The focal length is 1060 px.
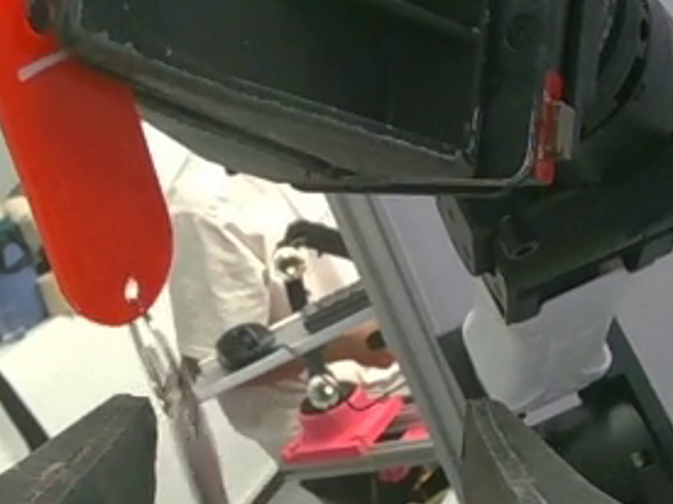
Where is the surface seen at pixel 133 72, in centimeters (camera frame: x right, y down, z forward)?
(-2.6, -2.3, 13.9)

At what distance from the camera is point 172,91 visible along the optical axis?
0.482 ft

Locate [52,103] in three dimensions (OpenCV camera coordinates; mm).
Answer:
(-36, -18, 134)

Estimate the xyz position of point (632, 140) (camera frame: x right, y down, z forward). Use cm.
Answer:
(8.3, -3.1, 29.7)

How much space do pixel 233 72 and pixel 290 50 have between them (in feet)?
0.043

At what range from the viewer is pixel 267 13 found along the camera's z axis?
0.514 ft

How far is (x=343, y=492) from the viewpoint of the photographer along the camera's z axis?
5.585 feet

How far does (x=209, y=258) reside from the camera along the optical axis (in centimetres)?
153.6

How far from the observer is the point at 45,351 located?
2955mm

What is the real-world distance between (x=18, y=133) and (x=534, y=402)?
43.6cm

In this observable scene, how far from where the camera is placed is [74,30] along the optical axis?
0.130 meters

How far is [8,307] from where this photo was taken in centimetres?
295.0

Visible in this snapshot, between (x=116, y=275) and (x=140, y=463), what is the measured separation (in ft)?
0.083

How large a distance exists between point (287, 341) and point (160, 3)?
0.963 metres

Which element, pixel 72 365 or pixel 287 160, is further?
pixel 72 365

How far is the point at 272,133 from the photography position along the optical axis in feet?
0.549

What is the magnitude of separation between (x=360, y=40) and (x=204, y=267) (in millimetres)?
1379

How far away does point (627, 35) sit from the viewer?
0.248 metres

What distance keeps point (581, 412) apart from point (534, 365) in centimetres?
9.1
